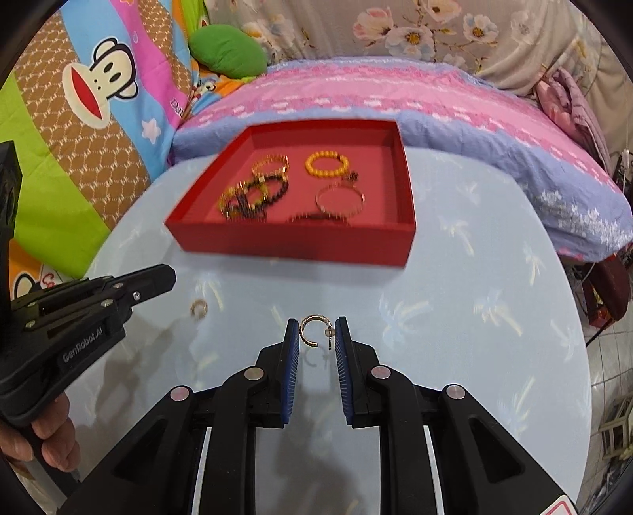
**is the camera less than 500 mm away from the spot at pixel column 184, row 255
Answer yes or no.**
Yes

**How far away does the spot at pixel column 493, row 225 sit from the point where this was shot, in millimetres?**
229 mm.

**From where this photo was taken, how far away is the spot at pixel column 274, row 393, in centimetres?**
Maybe 7.3 cm.

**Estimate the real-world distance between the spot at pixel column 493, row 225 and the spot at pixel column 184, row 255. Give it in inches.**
roughly 14.2 in

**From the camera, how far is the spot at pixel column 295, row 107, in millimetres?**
I'd say 419 mm.

